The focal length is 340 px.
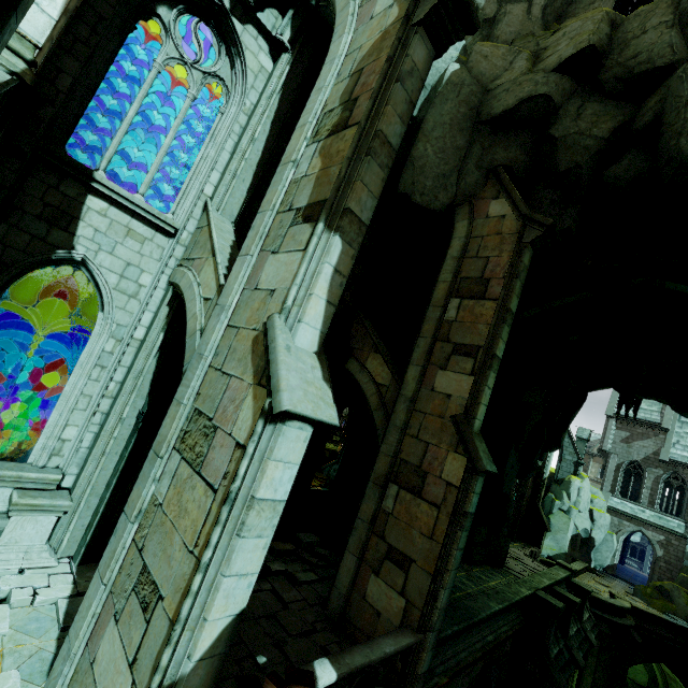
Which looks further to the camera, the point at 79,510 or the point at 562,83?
the point at 562,83

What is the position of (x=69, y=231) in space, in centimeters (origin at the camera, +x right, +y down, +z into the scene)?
(-565, -231, 708)

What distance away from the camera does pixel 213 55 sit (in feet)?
41.6

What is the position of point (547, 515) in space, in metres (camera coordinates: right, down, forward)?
(20.34, 17.12, 34.34)

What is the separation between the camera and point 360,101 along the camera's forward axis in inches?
207

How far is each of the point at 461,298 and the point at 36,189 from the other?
9.89 m

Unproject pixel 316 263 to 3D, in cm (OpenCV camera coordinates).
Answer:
(-36, -106, 456)

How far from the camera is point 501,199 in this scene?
32.8 feet

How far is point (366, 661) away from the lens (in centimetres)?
593

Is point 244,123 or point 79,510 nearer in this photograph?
point 79,510

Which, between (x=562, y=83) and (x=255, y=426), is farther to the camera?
(x=562, y=83)

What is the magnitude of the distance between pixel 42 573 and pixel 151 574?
4507mm

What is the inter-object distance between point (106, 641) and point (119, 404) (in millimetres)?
4606

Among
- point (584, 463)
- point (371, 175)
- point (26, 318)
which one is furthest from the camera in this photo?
point (584, 463)

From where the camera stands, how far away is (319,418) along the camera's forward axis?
156 inches

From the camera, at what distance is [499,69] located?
35.8ft

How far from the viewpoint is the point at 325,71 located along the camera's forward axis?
21.1ft

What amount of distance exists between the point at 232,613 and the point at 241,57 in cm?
1157

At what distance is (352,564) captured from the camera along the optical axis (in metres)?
8.80

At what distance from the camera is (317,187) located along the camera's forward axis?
5137 mm

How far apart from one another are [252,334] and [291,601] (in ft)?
25.4

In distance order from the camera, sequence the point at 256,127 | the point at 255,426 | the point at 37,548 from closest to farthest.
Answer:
the point at 255,426 < the point at 37,548 < the point at 256,127

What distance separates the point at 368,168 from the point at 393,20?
286 centimetres
